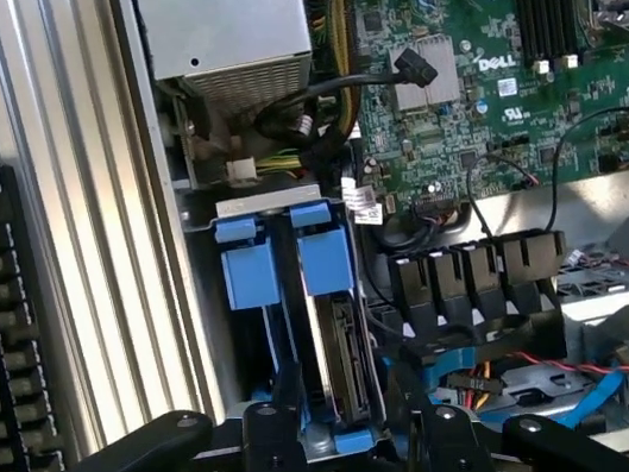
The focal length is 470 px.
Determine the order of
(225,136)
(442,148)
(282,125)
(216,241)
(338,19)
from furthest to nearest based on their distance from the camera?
(442,148)
(282,125)
(225,136)
(338,19)
(216,241)

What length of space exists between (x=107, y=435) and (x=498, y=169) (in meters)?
0.370

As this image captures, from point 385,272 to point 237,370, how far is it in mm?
140

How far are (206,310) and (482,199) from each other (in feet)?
0.768

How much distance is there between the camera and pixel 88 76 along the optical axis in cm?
34.3

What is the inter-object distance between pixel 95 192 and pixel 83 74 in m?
0.086

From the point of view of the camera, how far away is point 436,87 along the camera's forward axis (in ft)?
1.064

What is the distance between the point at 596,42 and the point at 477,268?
8.02 inches

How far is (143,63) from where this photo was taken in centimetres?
17.9

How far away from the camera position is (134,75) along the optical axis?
0.181 meters

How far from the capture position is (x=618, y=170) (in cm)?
34.9

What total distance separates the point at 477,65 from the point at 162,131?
0.246 metres

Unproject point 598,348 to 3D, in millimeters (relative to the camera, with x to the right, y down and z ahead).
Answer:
(159, 63, 259)

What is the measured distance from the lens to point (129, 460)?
8.5cm

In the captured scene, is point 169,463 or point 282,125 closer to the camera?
point 169,463

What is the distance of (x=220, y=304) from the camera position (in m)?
0.230

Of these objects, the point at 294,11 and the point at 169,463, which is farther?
the point at 294,11

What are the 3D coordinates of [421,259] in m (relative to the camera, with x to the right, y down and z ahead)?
(0.063, 0.014, 0.274)

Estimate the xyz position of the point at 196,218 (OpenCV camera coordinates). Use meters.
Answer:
(-0.051, -0.008, 0.202)

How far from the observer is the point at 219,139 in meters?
0.257

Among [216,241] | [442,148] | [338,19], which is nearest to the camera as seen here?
[216,241]

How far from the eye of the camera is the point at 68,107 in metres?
0.344

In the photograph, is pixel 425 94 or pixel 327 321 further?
pixel 425 94
